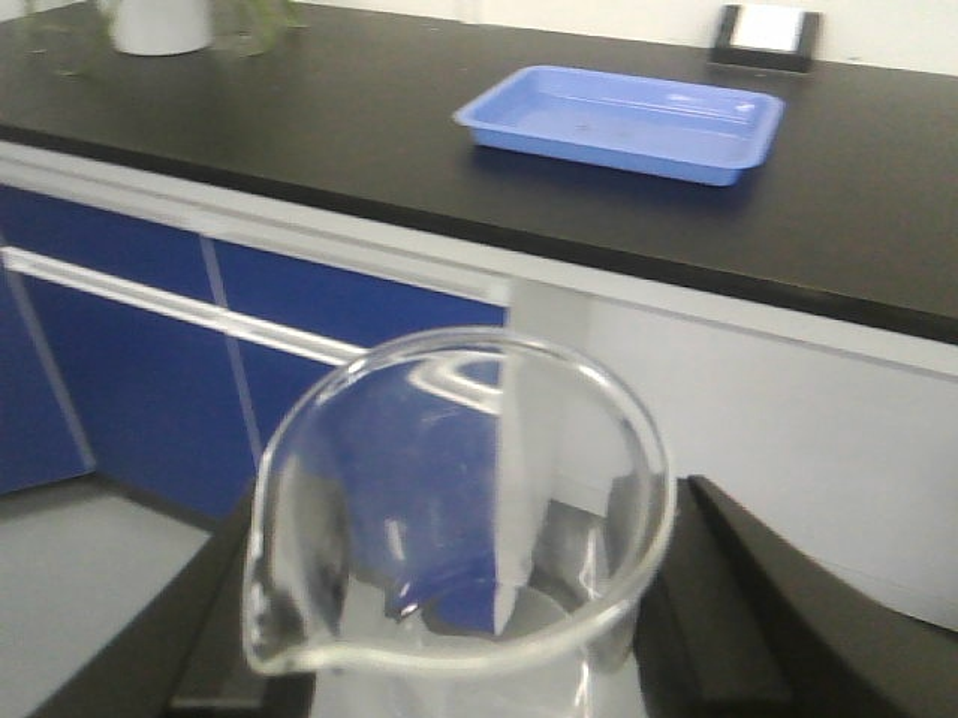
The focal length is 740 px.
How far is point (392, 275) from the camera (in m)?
0.80
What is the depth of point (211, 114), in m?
0.92
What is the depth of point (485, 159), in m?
0.81
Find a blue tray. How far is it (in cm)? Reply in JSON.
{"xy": [696, 133], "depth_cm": 88.5}
